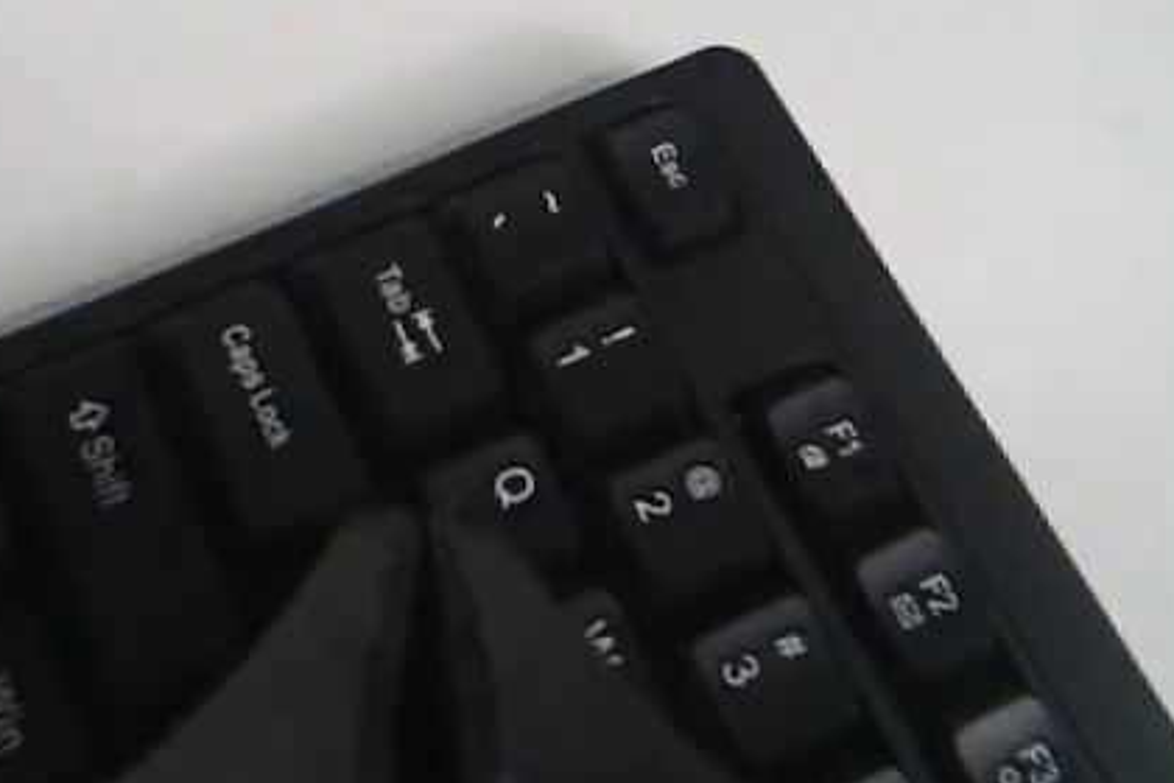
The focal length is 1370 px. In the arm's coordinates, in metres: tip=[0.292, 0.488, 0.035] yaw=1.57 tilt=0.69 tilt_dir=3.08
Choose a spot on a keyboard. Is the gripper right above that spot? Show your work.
Keyboard: pixel (613, 325)
Spot straight below the gripper: (385, 700)
Gap right in the image ~ 0.024 m
Gap up in the image ~ 0.041 m
Image right, in the arm's axes = (cos(yaw), sin(yaw)) = (cos(1.57), sin(1.57)) = (0.001, 1.000)
Image up, in the arm's axes = (-sin(yaw), cos(yaw)) = (-1.000, 0.001)
Move = gap right * image right + gap up * image up = 0.024 * (0.001, 1.000) + 0.041 * (-1.000, 0.001) = (-0.041, 0.024) m
Goal = tip + move = (0.292, 0.488) + (-0.041, 0.024) = (0.251, 0.512) m
Distance to move = sqrt((-0.041)**2 + 0.024**2) = 0.048 m
Lined up (within 0.02 m)? 0.048 >= 0.02, so no
